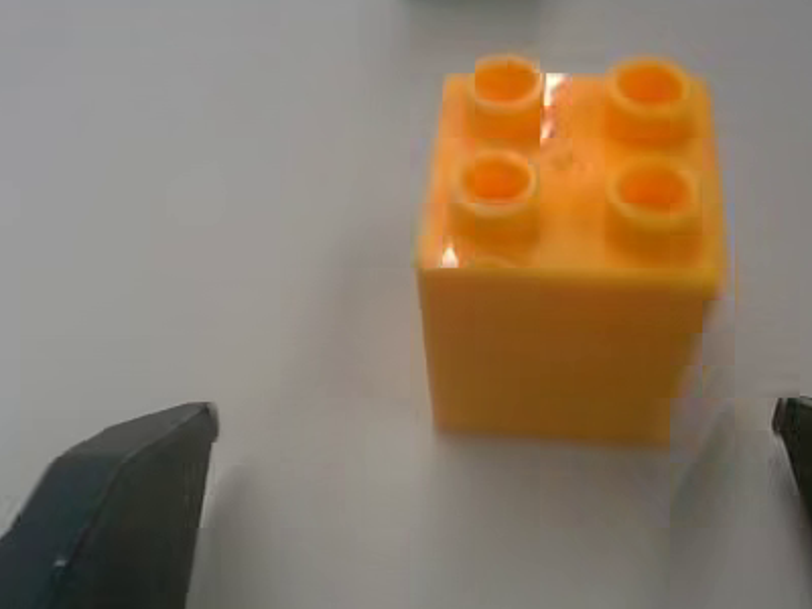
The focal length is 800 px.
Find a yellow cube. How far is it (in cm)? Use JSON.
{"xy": [571, 258], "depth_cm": 8.3}
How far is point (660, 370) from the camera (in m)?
0.09
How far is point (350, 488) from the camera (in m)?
0.11
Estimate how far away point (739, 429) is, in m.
0.11
